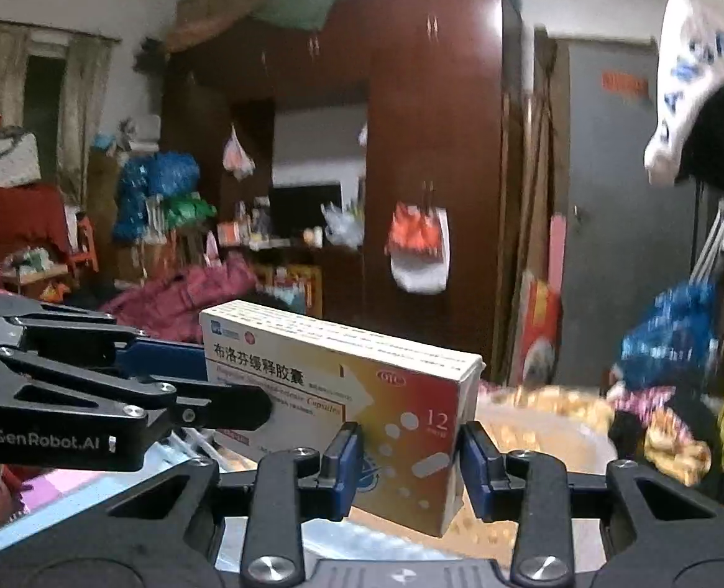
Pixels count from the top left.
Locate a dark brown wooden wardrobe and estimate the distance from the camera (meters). (435, 169), 2.39 metres
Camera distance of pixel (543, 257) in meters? That's 2.51 metres.
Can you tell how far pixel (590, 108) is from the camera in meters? Looks like 2.21 metres.
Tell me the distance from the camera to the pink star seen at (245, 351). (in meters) I don't see any pink star in this image.
